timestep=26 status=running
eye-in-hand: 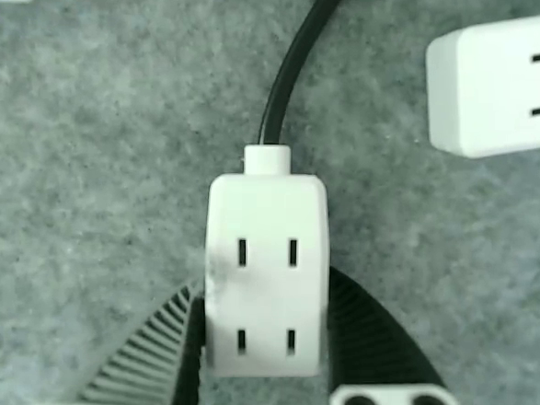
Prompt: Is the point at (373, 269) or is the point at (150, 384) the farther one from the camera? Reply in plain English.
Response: I'd go with the point at (373, 269).

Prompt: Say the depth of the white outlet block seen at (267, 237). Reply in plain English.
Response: Close to 9.6 centimeters.

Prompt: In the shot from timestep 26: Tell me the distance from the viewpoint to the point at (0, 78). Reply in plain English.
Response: 10.6 centimeters, roughly.

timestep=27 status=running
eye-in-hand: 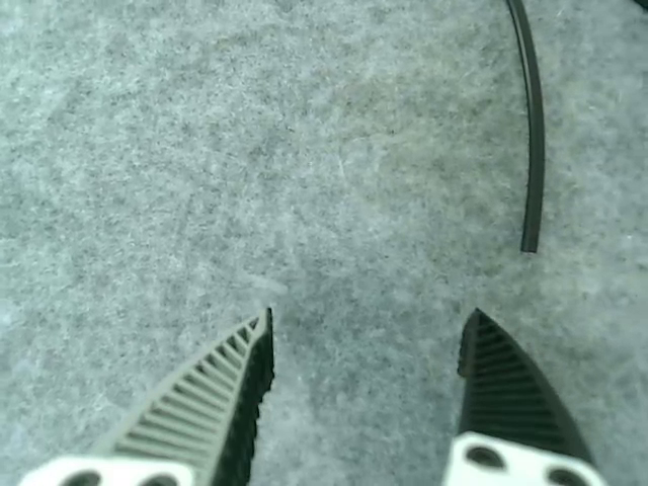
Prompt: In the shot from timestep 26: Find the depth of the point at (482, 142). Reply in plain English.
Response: Maybe 10.3 centimeters.

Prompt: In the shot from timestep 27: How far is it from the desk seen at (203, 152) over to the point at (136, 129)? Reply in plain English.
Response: Around 2.6 centimeters.

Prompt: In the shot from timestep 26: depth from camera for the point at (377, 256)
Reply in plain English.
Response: Depth: 13.0 centimeters.

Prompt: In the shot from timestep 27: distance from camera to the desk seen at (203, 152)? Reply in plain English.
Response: Its depth is about 16.6 centimeters.

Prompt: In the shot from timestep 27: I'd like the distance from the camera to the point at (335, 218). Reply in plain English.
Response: About 16.3 centimeters from the camera.

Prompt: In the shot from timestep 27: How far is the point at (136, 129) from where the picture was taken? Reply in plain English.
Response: 16.8 centimeters or so.

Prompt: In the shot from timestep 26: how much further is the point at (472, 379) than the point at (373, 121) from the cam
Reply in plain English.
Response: About 2.6 centimeters further away.

